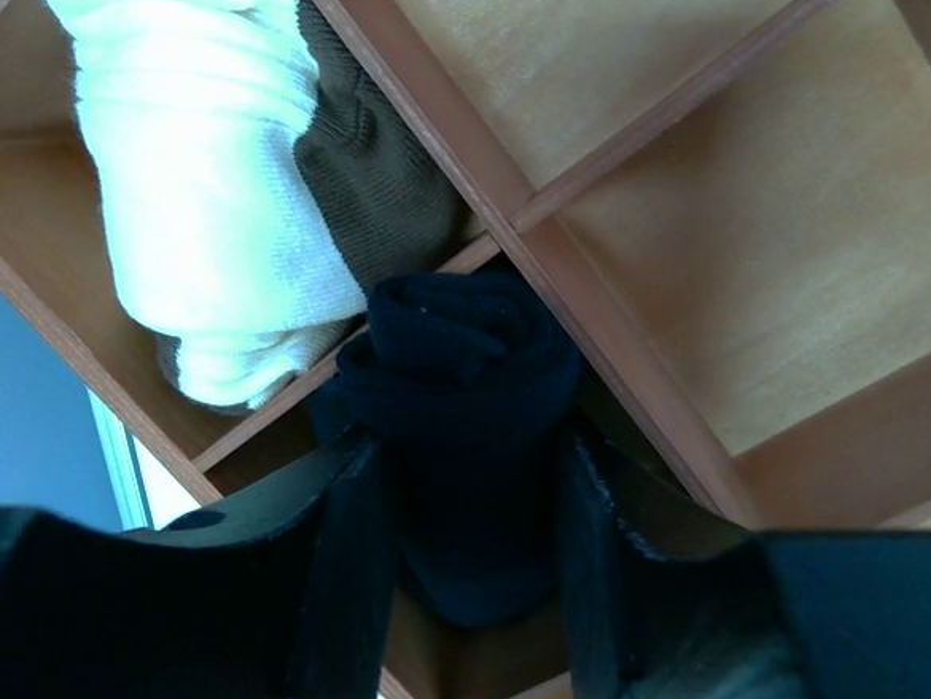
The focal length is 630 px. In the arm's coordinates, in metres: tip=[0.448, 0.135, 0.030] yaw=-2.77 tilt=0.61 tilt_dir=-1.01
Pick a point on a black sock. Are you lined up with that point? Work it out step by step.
Black sock: at (462, 411)
Going straight down, the gripper lands at: (482, 410)
Offset right in the image ≈ 0.004 m
Offset up in the image ≈ 0.016 m
Image right, in the arm's axes = (cos(yaw), sin(yaw)) = (cos(-2.77), sin(-2.77)) = (-0.932, -0.363)
Image up, in the arm's axes = (-sin(yaw), cos(yaw)) = (0.363, -0.932)
Move = offset right * image right + offset up * image up = 0.004 * (-0.932, -0.363) + 0.016 * (0.363, -0.932) = (0.002, -0.016) m
Target = tip + move = (0.448, 0.135) + (0.002, -0.016) = (0.450, 0.119) m
Distance to move = sqrt(0.002^2 + (-0.016)^2) = 0.016 m
Lined up (within 0.02 m)? 0.016 < 0.02, so yes
